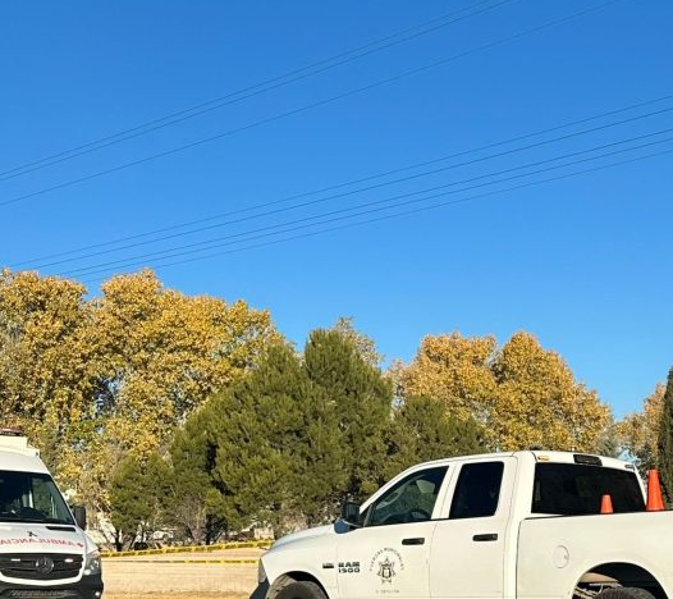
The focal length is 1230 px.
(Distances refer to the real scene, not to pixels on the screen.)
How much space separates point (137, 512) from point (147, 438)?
31.3 ft

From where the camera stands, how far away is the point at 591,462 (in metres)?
11.3

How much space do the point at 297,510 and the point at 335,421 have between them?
3816 mm

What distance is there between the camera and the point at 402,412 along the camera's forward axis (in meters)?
49.8

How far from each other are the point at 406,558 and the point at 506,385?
213 ft

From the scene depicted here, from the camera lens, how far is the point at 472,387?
245 ft

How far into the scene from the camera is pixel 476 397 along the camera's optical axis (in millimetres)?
74730

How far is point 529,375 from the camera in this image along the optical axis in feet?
248

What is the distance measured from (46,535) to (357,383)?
3386 cm

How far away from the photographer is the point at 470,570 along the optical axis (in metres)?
10.7

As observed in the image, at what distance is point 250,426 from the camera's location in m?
46.5

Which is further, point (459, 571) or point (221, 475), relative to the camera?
point (221, 475)

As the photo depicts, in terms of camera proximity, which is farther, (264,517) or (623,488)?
(264,517)

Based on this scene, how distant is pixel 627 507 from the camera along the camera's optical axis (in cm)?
1157

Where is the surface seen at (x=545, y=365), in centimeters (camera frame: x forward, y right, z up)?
(7499, 1287, -406)

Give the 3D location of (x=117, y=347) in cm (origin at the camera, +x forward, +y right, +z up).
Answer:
(6270, -1111, -245)

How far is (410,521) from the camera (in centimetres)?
1147

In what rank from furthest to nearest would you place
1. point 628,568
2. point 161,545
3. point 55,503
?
1. point 161,545
2. point 55,503
3. point 628,568

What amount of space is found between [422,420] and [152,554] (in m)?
14.7

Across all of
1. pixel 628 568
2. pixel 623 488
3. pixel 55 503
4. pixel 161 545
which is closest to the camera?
pixel 628 568

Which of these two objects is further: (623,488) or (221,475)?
(221,475)

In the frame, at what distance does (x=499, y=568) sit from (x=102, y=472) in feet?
164

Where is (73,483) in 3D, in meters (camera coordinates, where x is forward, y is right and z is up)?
(58.86, -12.53, -8.77)
